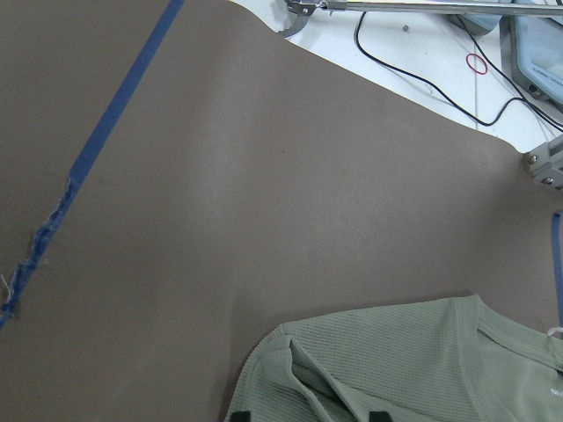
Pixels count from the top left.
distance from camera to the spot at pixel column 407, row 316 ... 11.5 in.
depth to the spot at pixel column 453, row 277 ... 12.8 in.
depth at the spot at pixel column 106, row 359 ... 8.6 in.
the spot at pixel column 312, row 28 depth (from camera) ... 21.7 in.
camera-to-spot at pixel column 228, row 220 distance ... 10.9 in.
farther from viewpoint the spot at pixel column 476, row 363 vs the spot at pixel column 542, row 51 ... The spot at pixel column 542, row 51.
